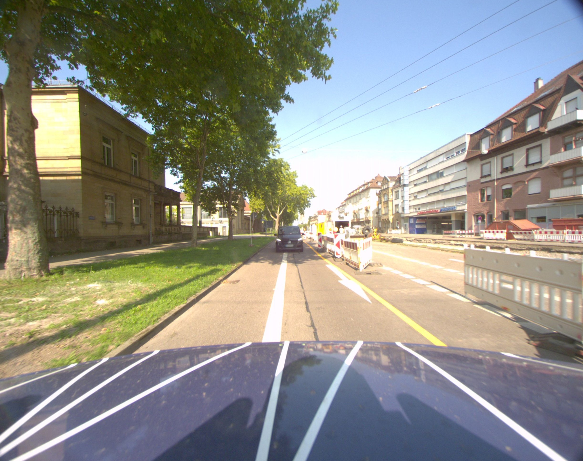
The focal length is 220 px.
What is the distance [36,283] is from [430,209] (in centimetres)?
5131

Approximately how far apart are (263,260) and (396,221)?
53893mm

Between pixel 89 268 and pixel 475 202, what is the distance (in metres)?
43.7

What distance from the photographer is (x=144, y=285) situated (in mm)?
5834

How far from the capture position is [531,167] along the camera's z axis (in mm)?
25786

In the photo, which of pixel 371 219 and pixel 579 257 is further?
pixel 371 219

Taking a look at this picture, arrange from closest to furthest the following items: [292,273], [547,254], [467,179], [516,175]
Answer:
[292,273], [547,254], [516,175], [467,179]

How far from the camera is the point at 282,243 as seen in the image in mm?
14309

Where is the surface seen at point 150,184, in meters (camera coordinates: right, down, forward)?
(-12.37, -4.00, 18.78)

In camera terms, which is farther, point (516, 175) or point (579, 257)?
point (516, 175)

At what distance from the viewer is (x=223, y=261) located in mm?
10546

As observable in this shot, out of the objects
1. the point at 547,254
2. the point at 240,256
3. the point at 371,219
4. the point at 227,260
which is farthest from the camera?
the point at 371,219

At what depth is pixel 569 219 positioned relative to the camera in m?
18.9

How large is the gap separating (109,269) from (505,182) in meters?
40.9

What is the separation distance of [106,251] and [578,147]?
4185 centimetres

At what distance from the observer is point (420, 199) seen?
46.6m

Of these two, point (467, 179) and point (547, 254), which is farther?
point (467, 179)

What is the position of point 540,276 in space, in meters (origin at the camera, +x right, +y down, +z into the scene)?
(3.24, 0.59, 2.89)

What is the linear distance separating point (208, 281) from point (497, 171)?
3920 cm

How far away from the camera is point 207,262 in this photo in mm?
10049

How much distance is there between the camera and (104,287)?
5600 mm

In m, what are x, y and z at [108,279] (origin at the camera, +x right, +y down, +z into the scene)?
(-5.48, 1.45, 6.35)

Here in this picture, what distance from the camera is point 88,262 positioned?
9887 millimetres
